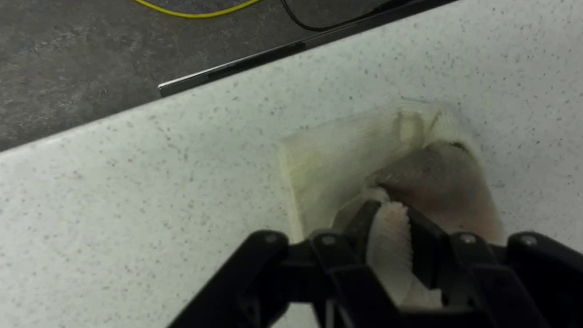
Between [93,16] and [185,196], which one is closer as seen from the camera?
[185,196]

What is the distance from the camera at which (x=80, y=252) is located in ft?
0.708

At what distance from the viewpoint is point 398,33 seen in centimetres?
21.3

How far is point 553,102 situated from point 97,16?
0.907m

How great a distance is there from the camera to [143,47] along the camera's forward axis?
90.1 cm

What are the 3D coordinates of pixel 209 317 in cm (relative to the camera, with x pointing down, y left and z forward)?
(3.6, 1.9, 9.1)

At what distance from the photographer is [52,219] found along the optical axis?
21.0cm

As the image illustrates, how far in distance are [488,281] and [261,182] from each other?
0.146 meters

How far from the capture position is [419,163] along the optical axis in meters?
0.164

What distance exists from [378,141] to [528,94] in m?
0.102

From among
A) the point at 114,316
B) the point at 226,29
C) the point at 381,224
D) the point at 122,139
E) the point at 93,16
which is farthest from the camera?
the point at 226,29

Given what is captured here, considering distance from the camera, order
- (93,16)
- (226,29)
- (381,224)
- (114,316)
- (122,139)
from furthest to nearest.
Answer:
(226,29)
(93,16)
(114,316)
(122,139)
(381,224)

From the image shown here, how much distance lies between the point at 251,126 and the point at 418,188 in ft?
0.317

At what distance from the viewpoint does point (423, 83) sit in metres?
0.222

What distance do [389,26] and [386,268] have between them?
0.504ft

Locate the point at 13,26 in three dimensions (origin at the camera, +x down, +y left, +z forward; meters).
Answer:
(-0.288, 0.581, 0.842)

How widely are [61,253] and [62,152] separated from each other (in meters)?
0.057

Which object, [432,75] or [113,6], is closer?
[432,75]

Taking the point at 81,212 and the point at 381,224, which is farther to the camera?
the point at 81,212

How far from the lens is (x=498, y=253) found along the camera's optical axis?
11.5 centimetres

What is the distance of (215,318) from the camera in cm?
9.1

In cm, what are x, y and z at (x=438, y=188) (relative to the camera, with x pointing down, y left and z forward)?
(1.1, -6.4, 16.4)

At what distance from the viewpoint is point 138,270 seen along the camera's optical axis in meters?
0.224
